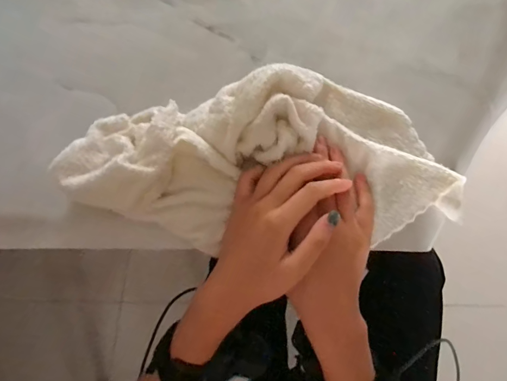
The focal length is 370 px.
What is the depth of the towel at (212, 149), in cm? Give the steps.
Edge pixels: (50, 170), (426, 146)
Real span: about 32.5 cm
Span in pixels = sqrt((426 - 50)^2 + (170 - 146)^2) = 377 px
Distance = focal length * real span / span in pixels = 370 * 32.5 / 377 = 31.9 cm
